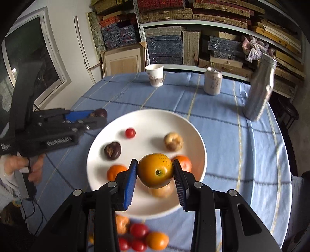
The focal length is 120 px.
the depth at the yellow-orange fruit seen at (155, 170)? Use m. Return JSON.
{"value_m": 0.103}

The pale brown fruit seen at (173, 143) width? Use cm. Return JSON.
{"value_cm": 3.9}

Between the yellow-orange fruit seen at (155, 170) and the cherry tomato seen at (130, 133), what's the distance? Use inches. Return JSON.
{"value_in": 7.6}

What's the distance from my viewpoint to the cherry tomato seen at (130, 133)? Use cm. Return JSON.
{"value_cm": 28.3}

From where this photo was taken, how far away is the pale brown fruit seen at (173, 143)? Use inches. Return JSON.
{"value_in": 9.4}

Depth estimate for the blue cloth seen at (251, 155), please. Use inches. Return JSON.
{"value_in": 8.5}

